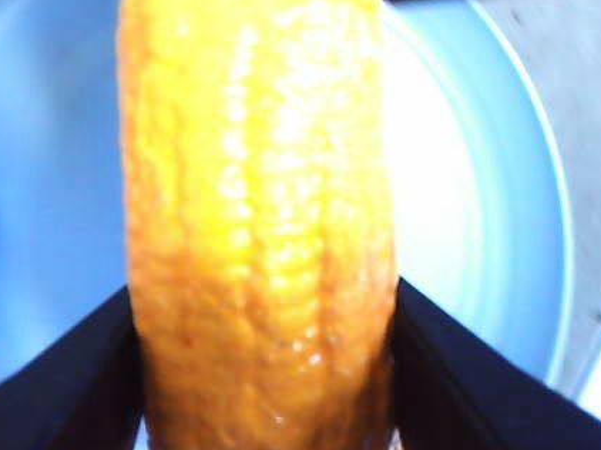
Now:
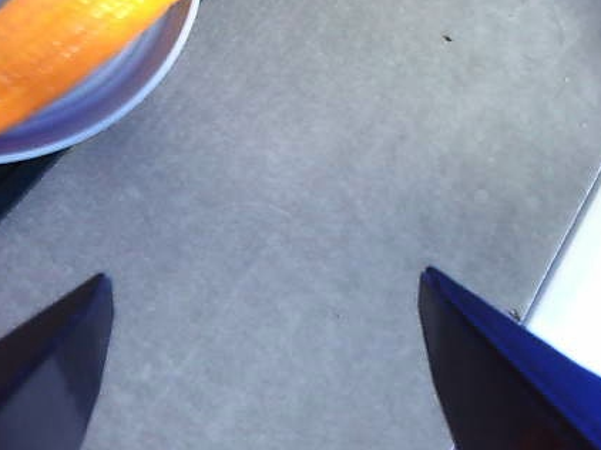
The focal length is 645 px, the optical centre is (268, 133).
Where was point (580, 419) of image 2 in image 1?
on the gripper
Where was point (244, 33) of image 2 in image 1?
out of view
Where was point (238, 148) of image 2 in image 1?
hidden
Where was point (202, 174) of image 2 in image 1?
hidden
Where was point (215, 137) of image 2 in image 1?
hidden
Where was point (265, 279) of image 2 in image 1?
hidden
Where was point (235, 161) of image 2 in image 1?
hidden
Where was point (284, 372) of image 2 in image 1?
hidden
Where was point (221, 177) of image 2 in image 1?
hidden
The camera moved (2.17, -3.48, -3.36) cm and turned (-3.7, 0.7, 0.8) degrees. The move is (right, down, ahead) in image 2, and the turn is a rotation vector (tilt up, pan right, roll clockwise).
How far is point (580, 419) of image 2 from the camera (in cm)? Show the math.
In image 1: it moves with the camera, so can't triangulate
Depth ≈ 7.3 cm
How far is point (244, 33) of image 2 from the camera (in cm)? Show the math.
In image 1: out of view, so can't triangulate
Depth ≈ 34.2 cm
